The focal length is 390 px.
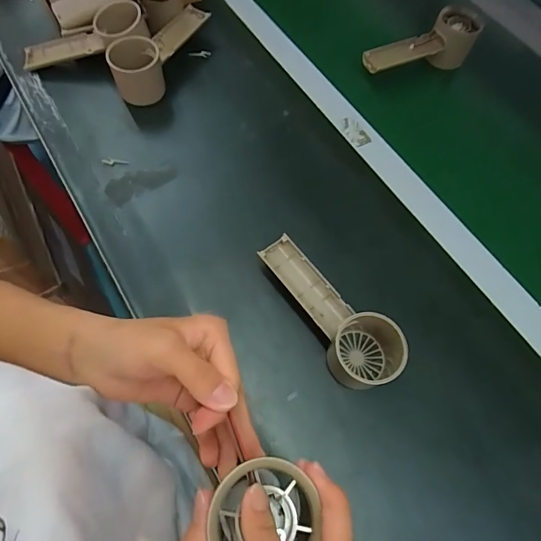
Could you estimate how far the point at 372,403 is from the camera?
36.0 cm

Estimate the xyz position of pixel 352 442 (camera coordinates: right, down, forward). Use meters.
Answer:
(0.070, 0.149, 0.346)

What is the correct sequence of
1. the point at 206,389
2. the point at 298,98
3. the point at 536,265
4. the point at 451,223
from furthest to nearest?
the point at 536,265 → the point at 298,98 → the point at 451,223 → the point at 206,389

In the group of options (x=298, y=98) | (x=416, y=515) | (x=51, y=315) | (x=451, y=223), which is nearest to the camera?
(x=51, y=315)

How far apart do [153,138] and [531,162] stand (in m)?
0.582

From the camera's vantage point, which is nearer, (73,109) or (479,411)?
(479,411)

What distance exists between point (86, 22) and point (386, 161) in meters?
0.401

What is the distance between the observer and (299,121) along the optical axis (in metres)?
0.470

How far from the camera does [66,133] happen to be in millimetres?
446

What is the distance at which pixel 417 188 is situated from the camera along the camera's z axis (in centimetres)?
44.8

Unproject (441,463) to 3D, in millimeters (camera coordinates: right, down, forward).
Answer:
(145, 164, 340)

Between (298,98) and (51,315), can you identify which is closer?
(51,315)

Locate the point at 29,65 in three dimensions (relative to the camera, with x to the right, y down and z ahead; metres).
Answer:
(-0.298, -0.253, 0.477)

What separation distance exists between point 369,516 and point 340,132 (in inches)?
15.52

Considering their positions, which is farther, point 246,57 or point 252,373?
point 246,57

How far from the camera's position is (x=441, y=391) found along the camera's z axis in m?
0.361

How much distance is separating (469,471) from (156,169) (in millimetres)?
420

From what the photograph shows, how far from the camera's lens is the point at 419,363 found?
14.57 inches

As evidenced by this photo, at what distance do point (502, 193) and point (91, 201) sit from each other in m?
0.640

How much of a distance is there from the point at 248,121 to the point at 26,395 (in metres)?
0.371

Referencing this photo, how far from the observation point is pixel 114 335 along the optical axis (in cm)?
24.9

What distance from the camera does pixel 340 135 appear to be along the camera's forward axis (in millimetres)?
471

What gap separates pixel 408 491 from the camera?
13.06 inches
